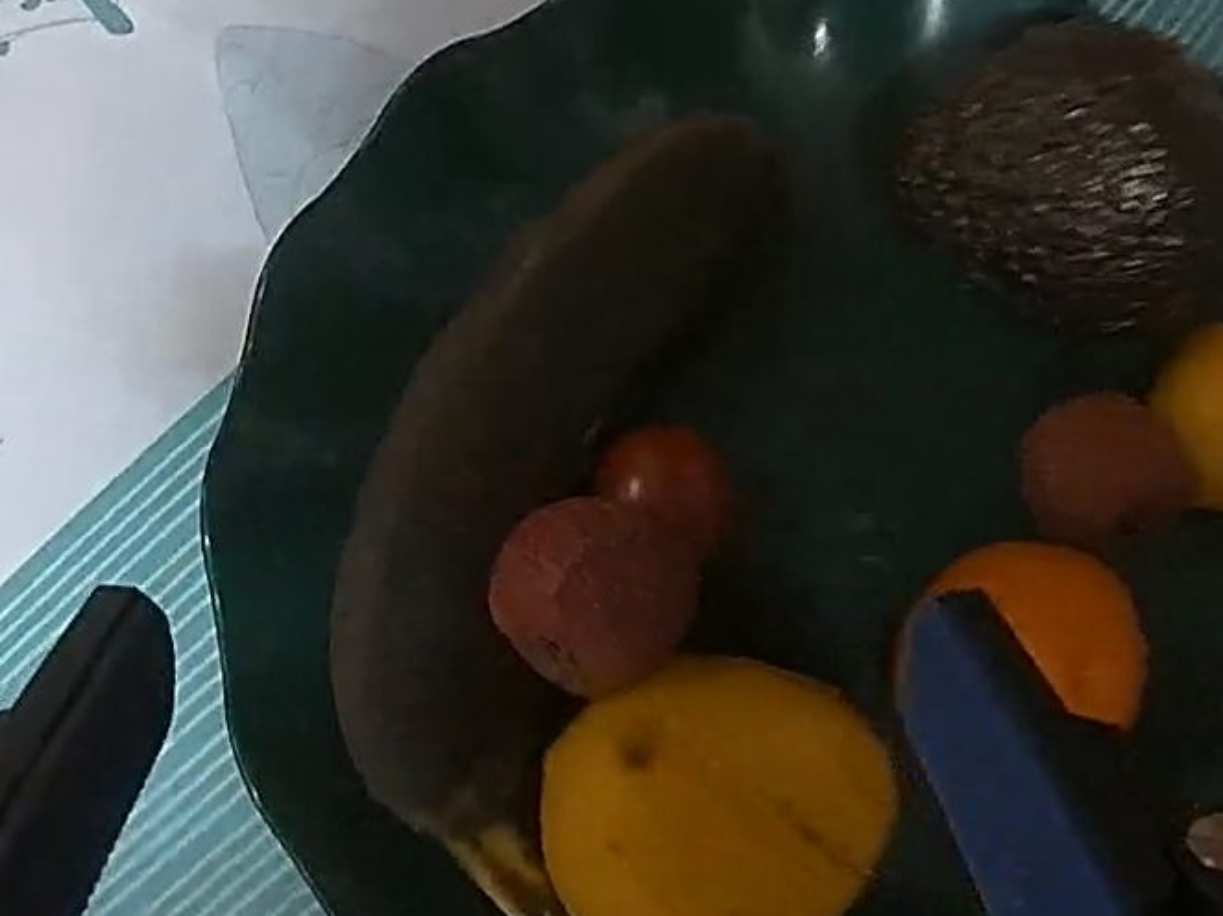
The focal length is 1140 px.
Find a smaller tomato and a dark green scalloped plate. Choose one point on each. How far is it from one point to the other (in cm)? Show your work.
Smaller tomato: pixel (671, 471), depth ≈ 18.7 cm
Dark green scalloped plate: pixel (865, 396), depth ≈ 21.2 cm
Difference across the image ≈ 4.2 cm
Depth difference = 21.2 - 18.7 = 2.5 cm
Total distance = √(difference across the image² + depth difference²) = √(4.2² + 2.5²) = 4.9 cm
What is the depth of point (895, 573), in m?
0.20
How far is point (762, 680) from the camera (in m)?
0.16
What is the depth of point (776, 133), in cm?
22.8
